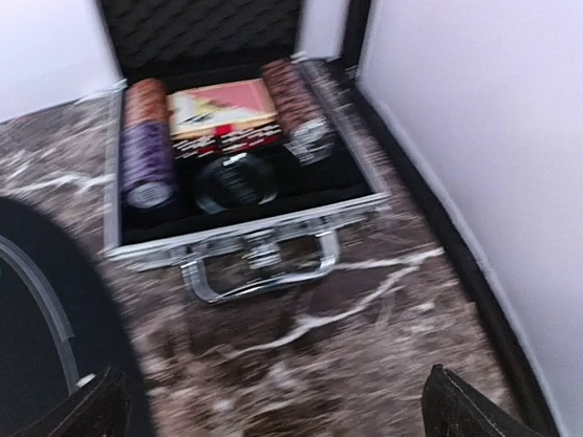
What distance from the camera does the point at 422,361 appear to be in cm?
22.6

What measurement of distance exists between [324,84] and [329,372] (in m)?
0.313

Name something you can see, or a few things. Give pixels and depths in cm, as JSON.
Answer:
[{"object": "open silver case", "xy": [254, 236], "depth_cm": 24.1}]

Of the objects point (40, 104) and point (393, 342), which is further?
point (40, 104)

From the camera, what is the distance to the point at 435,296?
25.6 centimetres

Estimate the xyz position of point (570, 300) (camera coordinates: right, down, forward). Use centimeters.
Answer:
(22.0, 6.4, 21.9)

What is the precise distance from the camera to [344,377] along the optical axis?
217 millimetres

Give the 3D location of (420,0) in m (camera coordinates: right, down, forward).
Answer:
(0.134, -0.219, 0.302)

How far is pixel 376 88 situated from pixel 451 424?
1.374 ft

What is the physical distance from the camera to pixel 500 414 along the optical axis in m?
0.065

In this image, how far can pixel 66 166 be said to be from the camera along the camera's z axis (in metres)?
0.303

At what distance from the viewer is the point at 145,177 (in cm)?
24.6

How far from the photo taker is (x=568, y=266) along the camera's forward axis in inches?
8.61

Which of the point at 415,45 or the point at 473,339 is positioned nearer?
the point at 473,339

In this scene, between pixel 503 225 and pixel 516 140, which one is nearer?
pixel 516 140

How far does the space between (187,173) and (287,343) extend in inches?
6.09

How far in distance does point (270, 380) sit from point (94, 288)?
5.62 inches

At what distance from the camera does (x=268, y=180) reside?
0.936ft
